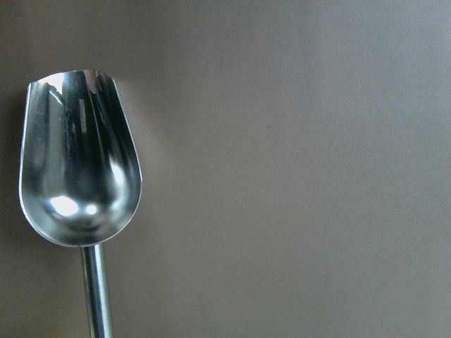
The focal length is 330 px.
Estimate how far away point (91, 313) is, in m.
0.266
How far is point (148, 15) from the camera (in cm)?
28.1
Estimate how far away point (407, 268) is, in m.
0.341
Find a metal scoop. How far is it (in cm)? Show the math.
Location: (80, 179)
Opposite edges: (20, 200), (137, 206)
Apparent span = √((137 - 20)² + (206 - 200)²) = 117 px
Actual span ≈ 9.0 cm
Depth = focal length × actual span / apparent span = 330 × 9.0 / 117 = 25.4 cm
